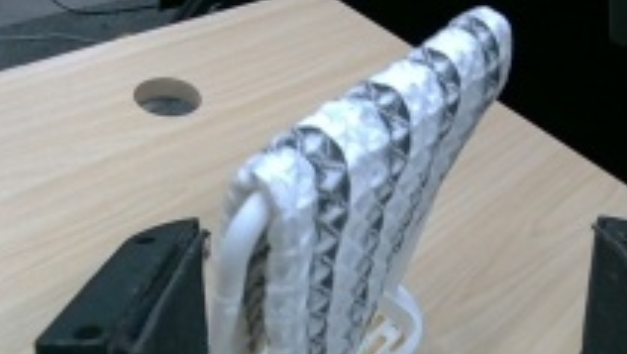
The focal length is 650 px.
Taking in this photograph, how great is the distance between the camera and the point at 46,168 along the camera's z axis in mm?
414

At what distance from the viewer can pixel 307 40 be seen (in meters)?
0.599

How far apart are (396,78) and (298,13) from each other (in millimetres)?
462

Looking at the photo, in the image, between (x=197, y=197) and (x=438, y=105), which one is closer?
(x=438, y=105)

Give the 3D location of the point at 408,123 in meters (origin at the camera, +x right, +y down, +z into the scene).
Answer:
(0.028, -0.015, 0.188)

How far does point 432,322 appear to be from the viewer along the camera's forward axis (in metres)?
0.379

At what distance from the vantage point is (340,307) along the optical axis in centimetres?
20.2

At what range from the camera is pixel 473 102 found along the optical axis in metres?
0.227

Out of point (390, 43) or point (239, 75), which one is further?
point (390, 43)

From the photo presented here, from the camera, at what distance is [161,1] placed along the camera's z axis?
1.547 m

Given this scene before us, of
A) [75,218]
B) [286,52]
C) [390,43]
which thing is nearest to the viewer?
[75,218]

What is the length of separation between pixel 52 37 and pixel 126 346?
5.501ft

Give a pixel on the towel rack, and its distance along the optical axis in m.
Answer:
[372,171], 0.176 m

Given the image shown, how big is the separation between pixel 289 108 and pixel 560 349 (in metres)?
0.266

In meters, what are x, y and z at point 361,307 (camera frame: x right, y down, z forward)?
(0.017, 0.046, 0.225)

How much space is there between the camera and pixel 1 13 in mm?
1632

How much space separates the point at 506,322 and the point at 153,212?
0.229 m

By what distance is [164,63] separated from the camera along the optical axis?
20.69 inches
